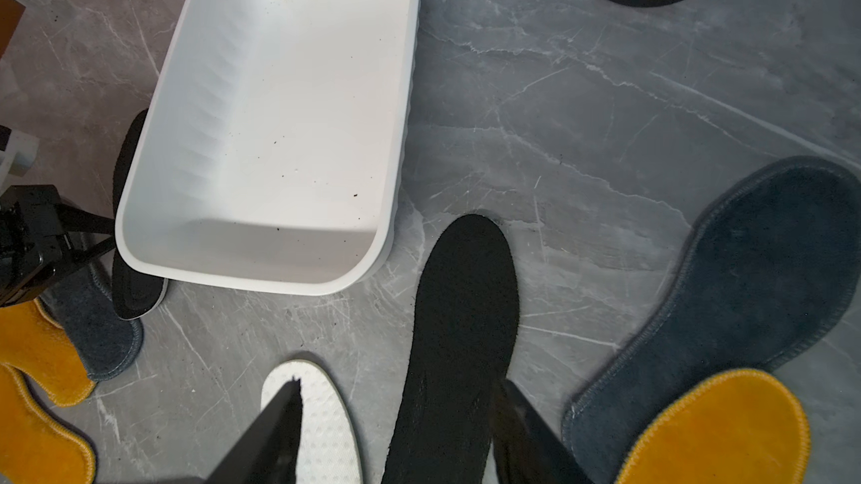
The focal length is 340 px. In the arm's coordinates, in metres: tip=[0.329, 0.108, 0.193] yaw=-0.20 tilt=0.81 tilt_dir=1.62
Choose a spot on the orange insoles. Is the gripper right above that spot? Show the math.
Orange insoles: at (710, 439)
Where the gripper would land: (457, 354)
Offset right in the picture ≈ 0.152 m
Offset up in the picture ≈ -0.041 m
Picture right, in the arm's axes = (cos(yaw), sin(yaw)) = (cos(-0.20), sin(-0.20)) = (0.980, -0.199)
Picture up, in the arm's axes = (-sin(yaw), cos(yaw)) = (0.199, 0.980)
Move = offset right × picture right + offset up × picture up = 0.152 × (0.980, -0.199) + (-0.041) × (0.199, 0.980) = (0.141, -0.070) m
Target = tip + move = (0.329, 0.108) + (0.141, -0.070) = (0.470, 0.038) m
Distance to move = √(0.141² + (-0.070)²) = 0.157 m
Lined up (within 0.02 m)? 0.157 ≥ 0.02, so no
